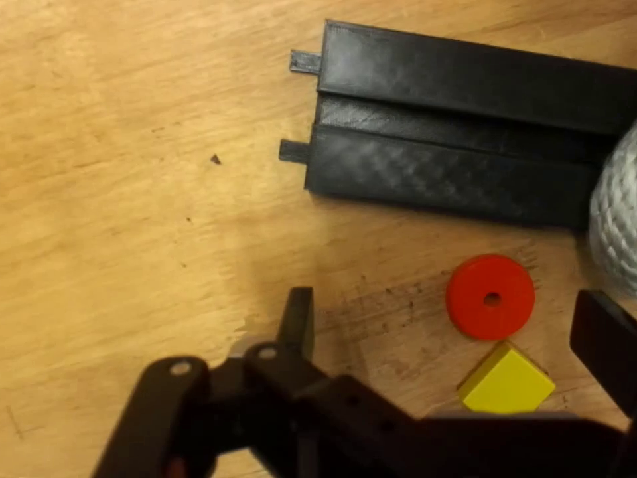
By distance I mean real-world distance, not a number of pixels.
[request] How far is pixel <64, 263> located from pixel <155, 415>? Tell me briefly.
[reply] distance from pixel <64, 263> to pixel <155, 415> is roughly 14.4 cm
[request] How long would a straight line from pixel <82, 446> to the small yellow block at pixel <507, 385> be? Answer in a sentence.
[reply] A string stretched from pixel <82, 446> to the small yellow block at pixel <507, 385> would measure 19.1 cm.
[request] please estimate depth for pixel <82, 446>
Tell me briefly.
[reply] The z-distance from the camera to pixel <82, 446> is 22.8 cm.
